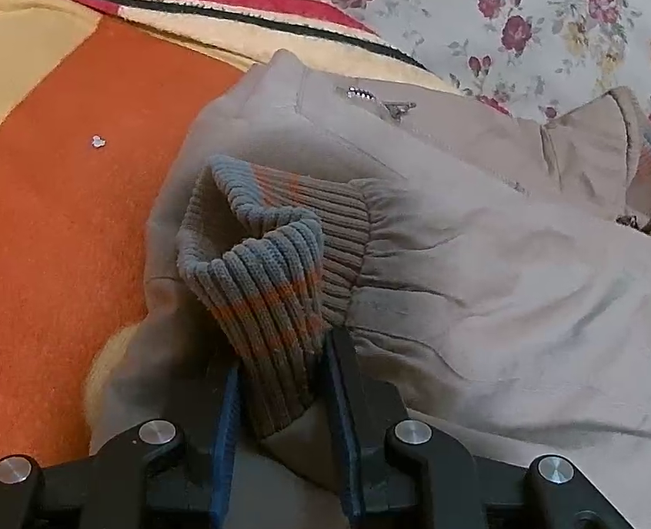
* **farther of the point at (639,65) and the point at (489,242):** The point at (639,65)
* **the point at (446,393) distance from lens:** 13.7cm
* **the point at (583,141) camera distance:** 23.6cm
* **depth order the point at (106,349) vs the point at (25,423) - farther:** The point at (106,349)
* **the point at (590,120) distance to camera:** 23.7cm
* **the point at (489,242) to the point at (639,65) dist:** 19.3cm
* **line length the point at (106,349) to the point at (583,141):** 25.6cm
